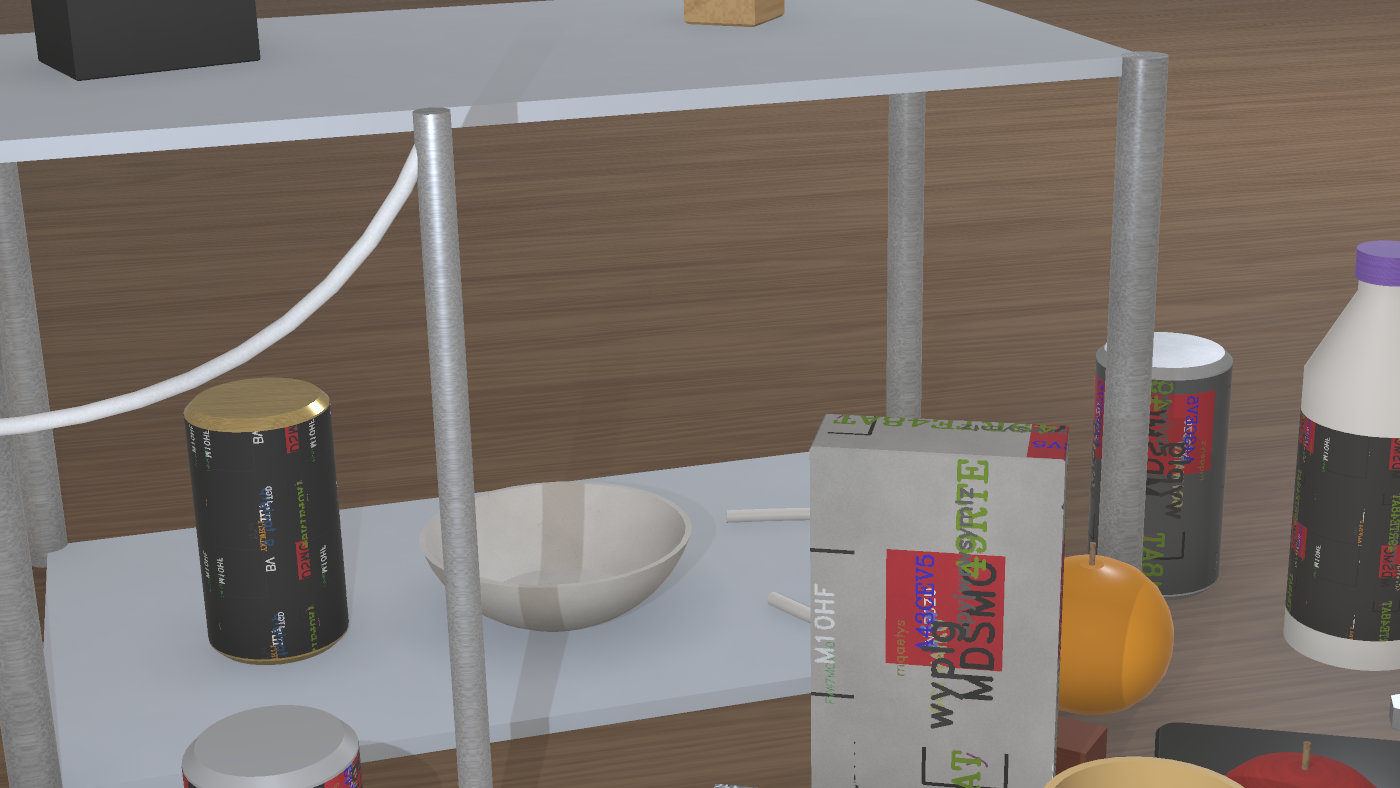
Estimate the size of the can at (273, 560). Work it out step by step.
True size ≈ 13.3 cm
Endpoints: (253, 378), (285, 663)
Apparent size = √((285 − 253)² + (663 − 378)²) = 287 px
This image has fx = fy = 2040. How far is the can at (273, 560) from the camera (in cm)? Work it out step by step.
Distance = focal length × true size ÷ apparent size = 2040 × 13.3 ÷ 287 = 94.5 cm
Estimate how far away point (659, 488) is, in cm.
114.9
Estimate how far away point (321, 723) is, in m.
0.628
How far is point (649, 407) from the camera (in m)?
1.305
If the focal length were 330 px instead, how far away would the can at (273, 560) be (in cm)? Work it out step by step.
Distance = focal length × true size ÷ apparent size = 330 × 13.3 ÷ 287 = 15.3 cm
